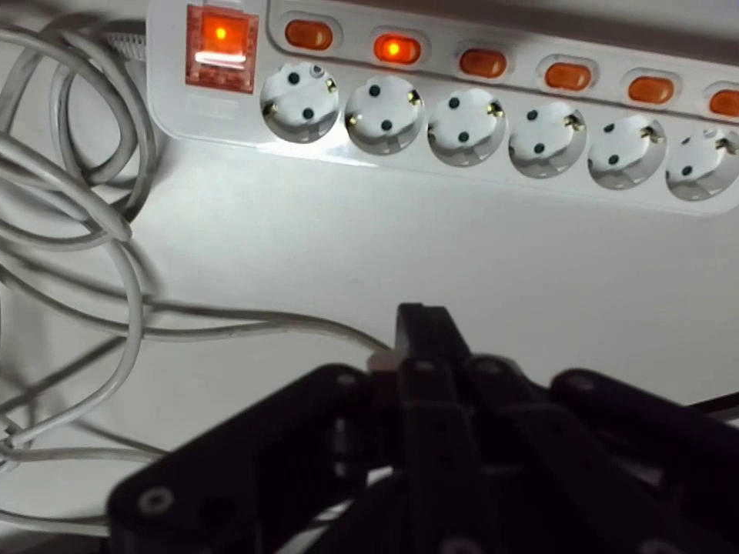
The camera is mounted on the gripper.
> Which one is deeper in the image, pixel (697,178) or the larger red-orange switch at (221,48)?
pixel (697,178)
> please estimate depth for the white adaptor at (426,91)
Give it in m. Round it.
0.28m
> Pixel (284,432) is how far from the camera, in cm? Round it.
10cm
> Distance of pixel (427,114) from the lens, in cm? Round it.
29cm
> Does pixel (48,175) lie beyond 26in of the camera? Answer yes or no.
no
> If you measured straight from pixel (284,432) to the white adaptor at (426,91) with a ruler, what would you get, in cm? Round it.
22cm
